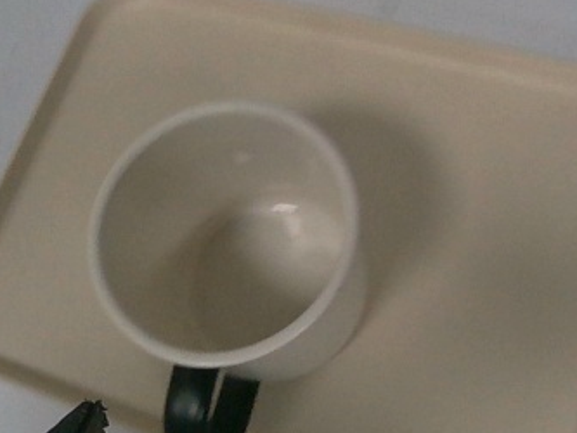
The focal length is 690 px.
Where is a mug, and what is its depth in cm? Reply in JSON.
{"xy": [226, 264], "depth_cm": 31.7}
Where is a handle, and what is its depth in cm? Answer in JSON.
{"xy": [203, 432], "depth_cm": 23.3}
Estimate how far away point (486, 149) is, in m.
0.32
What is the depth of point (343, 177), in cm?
22.9
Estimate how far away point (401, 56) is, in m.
0.34
